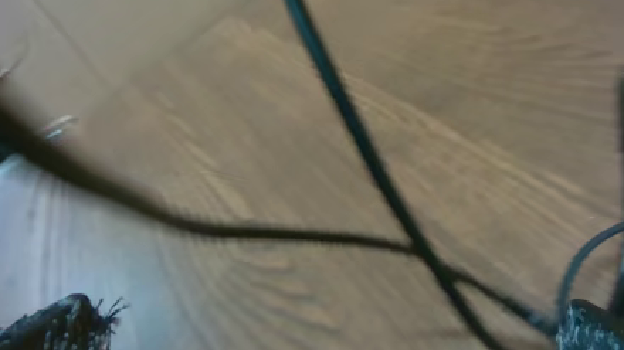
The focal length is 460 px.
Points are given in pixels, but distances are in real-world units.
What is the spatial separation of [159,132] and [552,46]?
44.7cm

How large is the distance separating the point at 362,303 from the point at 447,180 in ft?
0.343

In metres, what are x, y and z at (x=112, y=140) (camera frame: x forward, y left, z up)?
(0.625, 0.264, 0.046)

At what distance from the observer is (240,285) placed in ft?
1.125

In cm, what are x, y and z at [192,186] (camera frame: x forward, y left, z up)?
(46.3, 11.8, -1.1)

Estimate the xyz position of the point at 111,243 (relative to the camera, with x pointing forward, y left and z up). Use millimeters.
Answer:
(459, 193, -65)

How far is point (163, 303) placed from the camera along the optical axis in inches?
14.46

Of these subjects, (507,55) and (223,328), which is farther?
(507,55)

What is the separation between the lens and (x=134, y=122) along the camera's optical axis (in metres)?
0.639

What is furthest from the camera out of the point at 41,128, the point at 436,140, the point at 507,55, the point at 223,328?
the point at 41,128

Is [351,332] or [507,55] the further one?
[507,55]

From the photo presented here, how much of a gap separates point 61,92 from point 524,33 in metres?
0.663

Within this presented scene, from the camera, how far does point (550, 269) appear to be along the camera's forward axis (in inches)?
9.68

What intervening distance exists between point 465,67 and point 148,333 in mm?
337

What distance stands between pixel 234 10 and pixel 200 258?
52.5cm

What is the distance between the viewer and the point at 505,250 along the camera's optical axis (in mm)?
266

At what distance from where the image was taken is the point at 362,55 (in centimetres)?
48.8

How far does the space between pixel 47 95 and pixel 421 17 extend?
575 millimetres

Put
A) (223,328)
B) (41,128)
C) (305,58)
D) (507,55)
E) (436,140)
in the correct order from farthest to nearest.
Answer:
(41,128), (305,58), (507,55), (436,140), (223,328)

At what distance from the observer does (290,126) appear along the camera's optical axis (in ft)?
1.500

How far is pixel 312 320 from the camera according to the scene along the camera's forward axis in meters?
0.295

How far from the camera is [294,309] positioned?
30.7 cm

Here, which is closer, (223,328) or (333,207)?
(223,328)
